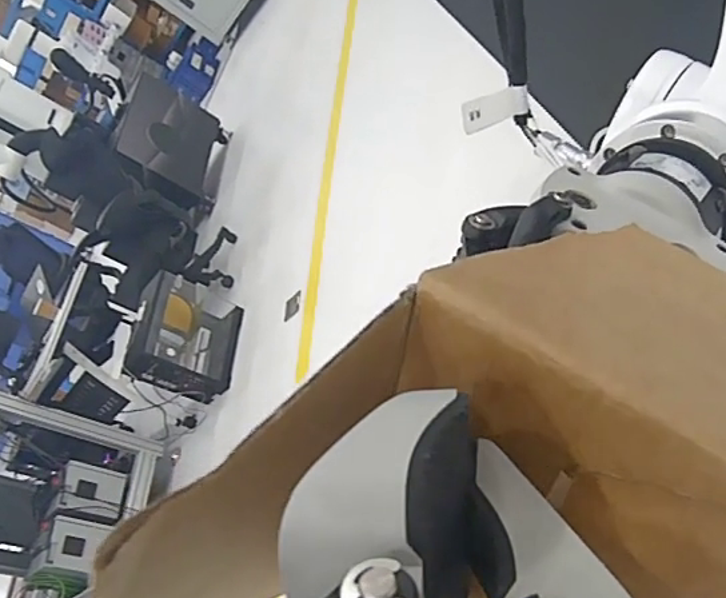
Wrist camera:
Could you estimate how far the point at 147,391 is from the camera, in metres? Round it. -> 3.22
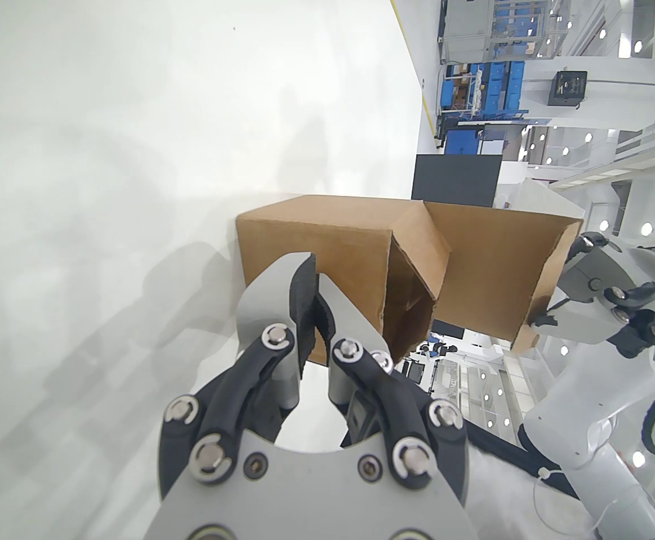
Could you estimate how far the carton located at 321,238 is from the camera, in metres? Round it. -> 0.12
